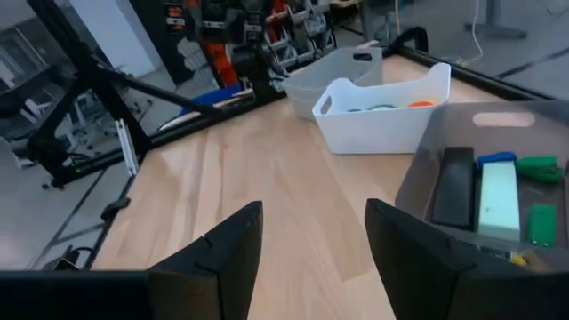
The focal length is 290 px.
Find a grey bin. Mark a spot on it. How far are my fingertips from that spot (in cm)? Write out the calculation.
Where the fingertips would meet: pixel (313, 210), depth ≈ 10.9 cm
Grey bin: pixel (305, 79), depth ≈ 65.0 cm
Ahead = object depth - fingertip depth = 65.0 - 10.9 = 54.1 cm
Right of the fingertips ≈ 3.4 cm
Down from the fingertips ≈ -20.5 cm
Total distance = √(ahead² + right² + down²) = √(54.1² + 3.4² + (-20.5)²) = 58.0 cm
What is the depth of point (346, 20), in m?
3.655
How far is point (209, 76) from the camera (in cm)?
281.6
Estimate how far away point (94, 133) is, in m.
3.436
